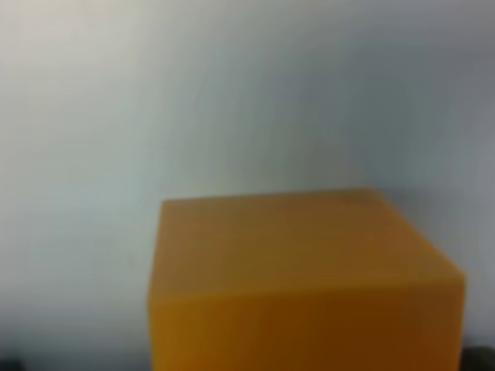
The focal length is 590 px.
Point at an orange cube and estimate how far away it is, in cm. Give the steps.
Pixel: (303, 329)
Edge pixels: (150, 327), (462, 327)
Size in the image = 462 - 150 = 312 px
Physical size ~ 4.6 cm
Depth = focal length * physical size / size in the image = 590 * 4.6 / 312 = 8.7 cm
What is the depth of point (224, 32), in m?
0.12
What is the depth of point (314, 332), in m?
0.09
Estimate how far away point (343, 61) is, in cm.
11.9
